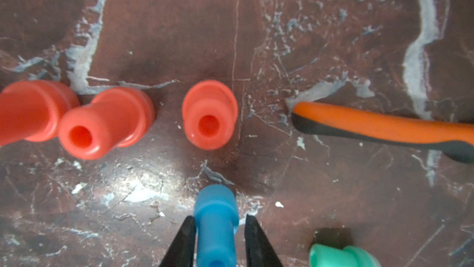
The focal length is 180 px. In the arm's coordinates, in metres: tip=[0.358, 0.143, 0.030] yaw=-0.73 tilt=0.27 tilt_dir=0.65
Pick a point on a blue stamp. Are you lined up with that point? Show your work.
Blue stamp: pixel (216, 241)
Spot straight below the gripper: (220, 224)
Offset right in the image ≈ -0.003 m
Offset up in the image ≈ 0.006 m, after correcting for the viewing angle (in raw pixels, the point is below the landing spot)
Image right, in the arm's axes = (cos(yaw), sin(yaw)) = (cos(-0.73), sin(-0.73)) = (0.745, -0.667)
Image up, in the arm's axes = (-sin(yaw), cos(yaw)) = (0.667, 0.745)
Move = offset right × image right + offset up × image up = -0.003 × (0.745, -0.667) + 0.006 × (0.667, 0.745) = (0.002, 0.006) m
Goal = tip + move = (0.358, 0.143) + (0.002, 0.006) = (0.360, 0.149) m
Distance to move = √(0.002² + 0.006²) = 0.006 m
Lined up (within 0.02 m)? 0.006 < 0.02, so yes
